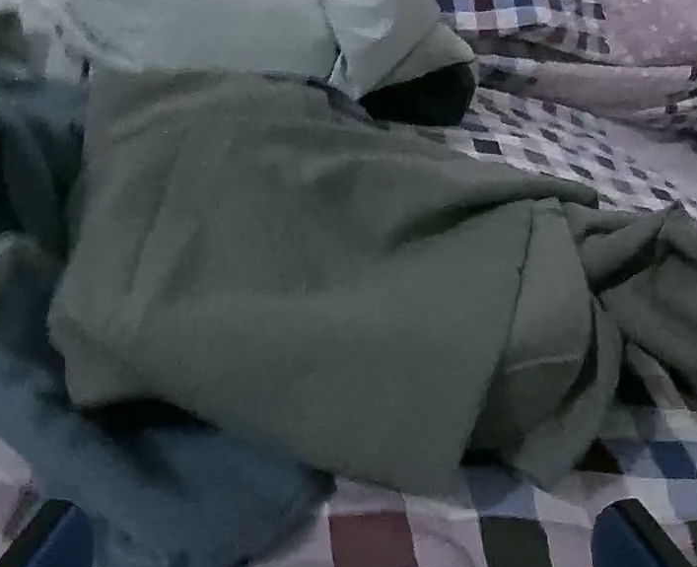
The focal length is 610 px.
point 670,14 depth (from camera): 708 mm.
camera range to point 247,48: 363 mm.
point 667,283 depth from viewpoint: 213 mm.
distance between point 557,451 and point 667,283: 79 mm.
point 293,108 vs point 557,451 closest: Point 557,451.
distance from camera to point 531,368: 200 mm.
